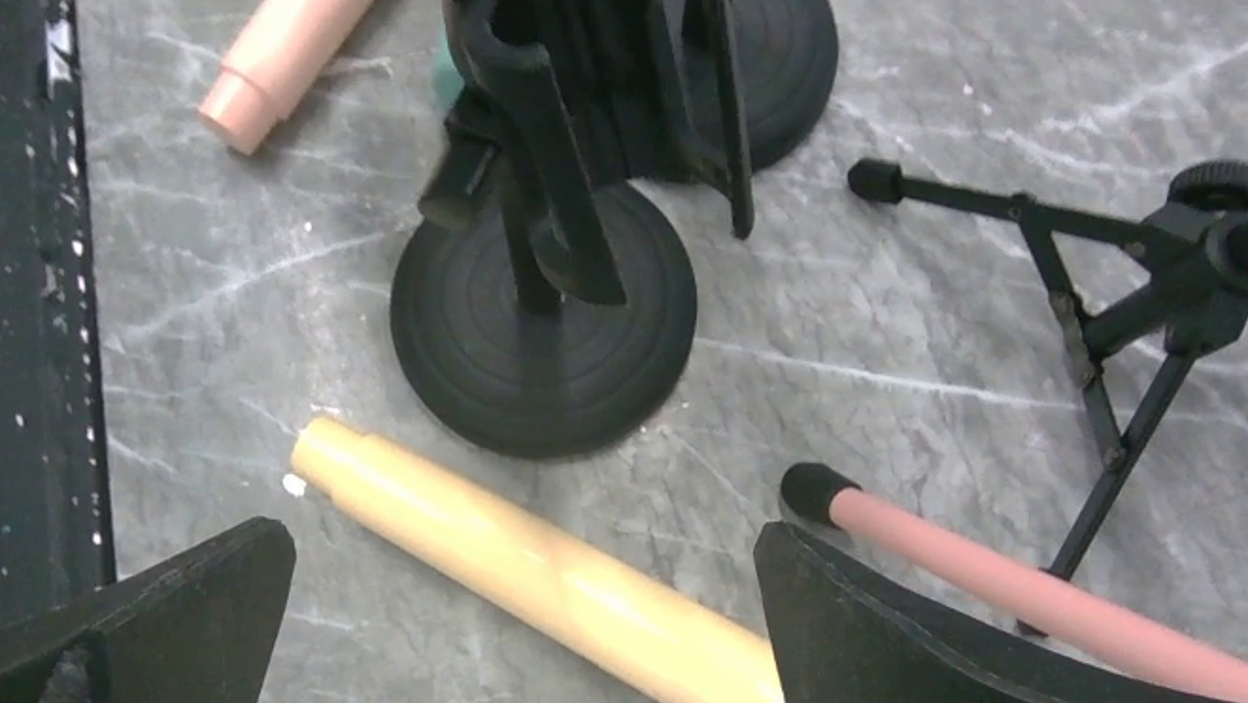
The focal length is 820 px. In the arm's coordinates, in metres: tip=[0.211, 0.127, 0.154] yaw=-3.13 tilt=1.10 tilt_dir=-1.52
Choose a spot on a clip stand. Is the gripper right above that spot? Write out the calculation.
Clip stand: at (1224, 256)
Spot straight below the gripper: (554, 583)
Error right in the image ≈ 0.181 m
Error up in the image ≈ 0.082 m
Image right, in the arm's axes = (cos(yaw), sin(yaw)) = (cos(-3.13), sin(-3.13)) = (-1.000, -0.012)
Image up, in the arm's axes = (-sin(yaw), cos(yaw)) = (0.012, -1.000)
Move = error right · image right + error up · image up = 0.181 · (-1.000, -0.012) + 0.082 · (0.012, -1.000) = (-0.180, -0.084) m
Target = tip + move = (0.211, 0.127) + (-0.180, -0.084) = (0.031, 0.043) m
Length of the move = √((-0.180)² + (-0.084)²) = 0.199 m
Lined up (within 0.02 m)? 0.199 ≥ 0.02, so no
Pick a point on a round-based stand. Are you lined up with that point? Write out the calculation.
Round-based stand: at (540, 380)
Spot straight below the gripper: (554, 583)
Error right in the image ≈ -0.006 m
Error up in the image ≈ 0.072 m
Image right, in the arm's axes = (cos(yaw), sin(yaw)) = (cos(-3.13), sin(-3.13)) = (-1.000, -0.012)
Image up, in the arm's axes = (-sin(yaw), cos(yaw)) = (0.012, -1.000)
Move = error right · image right + error up · image up = -0.006 · (-1.000, -0.012) + 0.072 · (0.012, -1.000) = (0.007, -0.072) m
Target = tip + move = (0.211, 0.127) + (0.007, -0.072) = (0.218, 0.055) m
Length of the move = √(0.007² + (-0.072)²) = 0.072 m
Lined up (within 0.02 m)? 0.072 ≥ 0.02, so no
